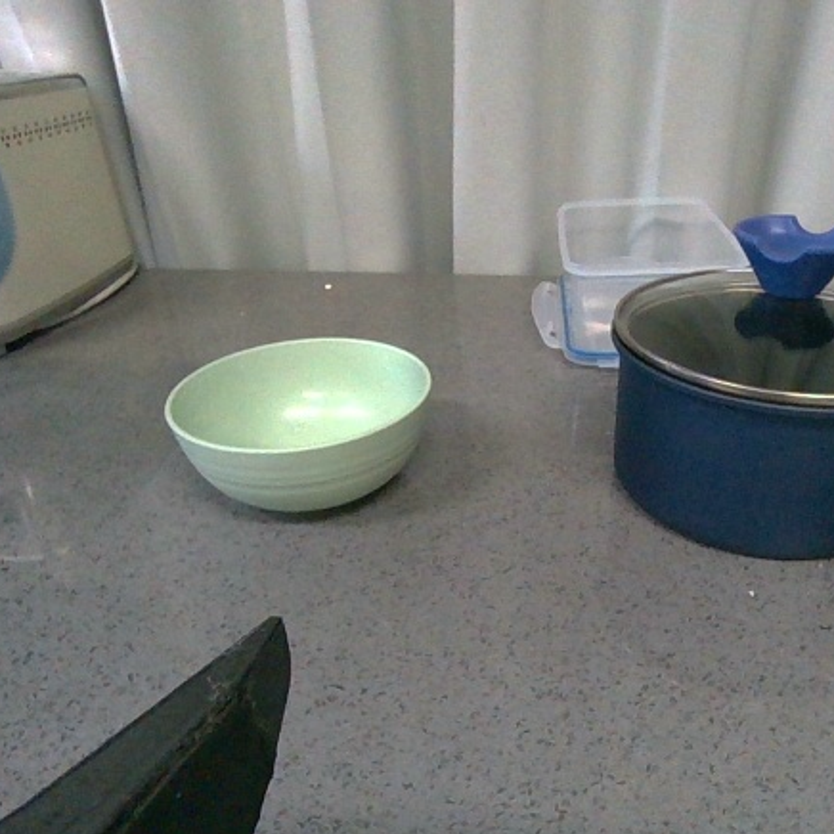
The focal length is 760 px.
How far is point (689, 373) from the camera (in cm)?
32.2
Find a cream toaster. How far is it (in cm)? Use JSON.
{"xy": [27, 190], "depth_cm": 57.7}
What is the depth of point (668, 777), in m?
0.253
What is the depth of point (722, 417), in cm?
32.0
